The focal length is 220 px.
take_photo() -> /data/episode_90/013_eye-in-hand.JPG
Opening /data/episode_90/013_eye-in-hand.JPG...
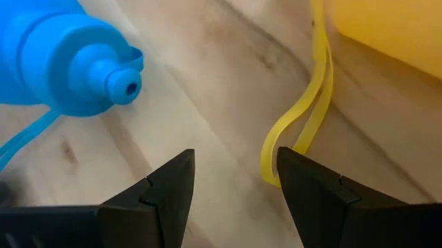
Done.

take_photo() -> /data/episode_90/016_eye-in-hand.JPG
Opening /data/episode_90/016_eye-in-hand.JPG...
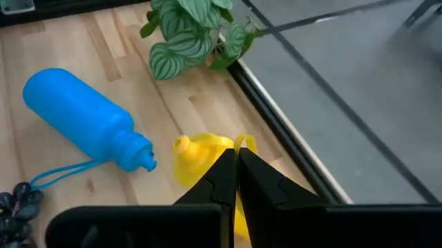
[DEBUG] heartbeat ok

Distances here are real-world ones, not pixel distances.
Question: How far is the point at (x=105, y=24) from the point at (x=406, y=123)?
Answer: About 194.1 centimetres.

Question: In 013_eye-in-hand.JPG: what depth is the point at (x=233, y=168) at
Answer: It's 12.1 centimetres away.

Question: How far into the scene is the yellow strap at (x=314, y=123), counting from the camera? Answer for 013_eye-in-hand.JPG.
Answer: 11.0 centimetres or so.

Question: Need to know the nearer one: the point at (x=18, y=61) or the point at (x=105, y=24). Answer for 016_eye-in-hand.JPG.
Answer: The point at (x=18, y=61) is nearer.

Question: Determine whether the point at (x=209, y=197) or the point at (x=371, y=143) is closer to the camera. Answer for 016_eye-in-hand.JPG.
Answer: The point at (x=209, y=197).

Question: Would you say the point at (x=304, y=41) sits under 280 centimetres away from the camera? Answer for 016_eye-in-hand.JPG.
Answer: Yes.

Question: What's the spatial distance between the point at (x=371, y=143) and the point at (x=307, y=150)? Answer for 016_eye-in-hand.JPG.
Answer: Roughly 140.0 centimetres in a straight line.

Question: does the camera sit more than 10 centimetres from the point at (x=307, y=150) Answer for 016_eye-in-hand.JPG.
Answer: Yes.

